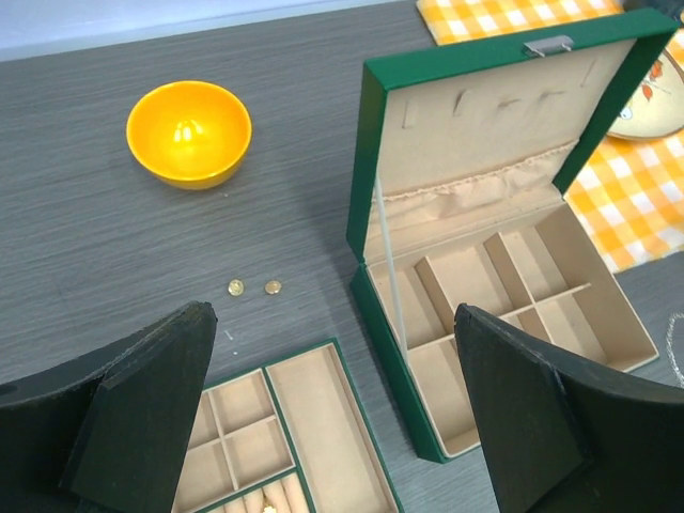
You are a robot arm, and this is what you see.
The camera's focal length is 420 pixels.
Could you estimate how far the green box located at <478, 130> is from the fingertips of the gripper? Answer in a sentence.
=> The gap from the gripper tips to the green box located at <478, 130> is around 22.8cm.
